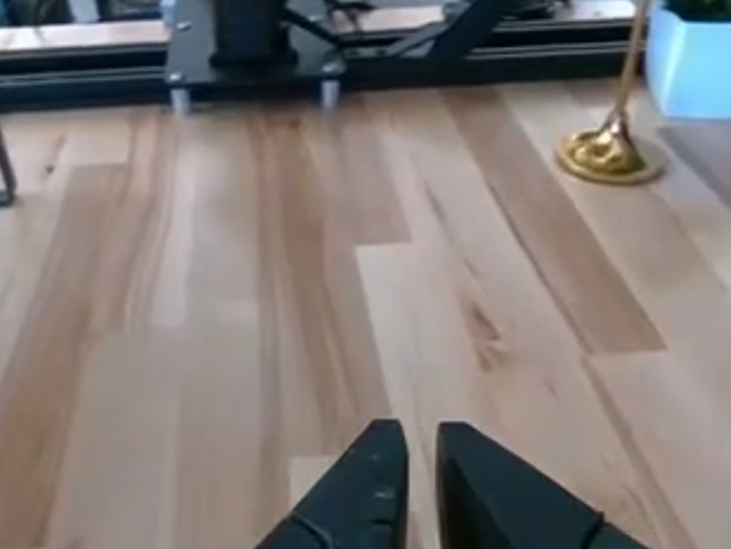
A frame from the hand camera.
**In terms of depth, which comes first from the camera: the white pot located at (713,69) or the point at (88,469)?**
The point at (88,469), by the look of it.

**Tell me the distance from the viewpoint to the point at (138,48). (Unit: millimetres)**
It's roughly 598 mm from the lens.

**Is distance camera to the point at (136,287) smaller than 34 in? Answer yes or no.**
Yes

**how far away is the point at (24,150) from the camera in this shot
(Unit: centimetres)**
I'd estimate 50.8 cm.

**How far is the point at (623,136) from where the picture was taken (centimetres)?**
I'd say 48.2 cm.

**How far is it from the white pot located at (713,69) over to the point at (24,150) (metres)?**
Straight line: 0.452 m.

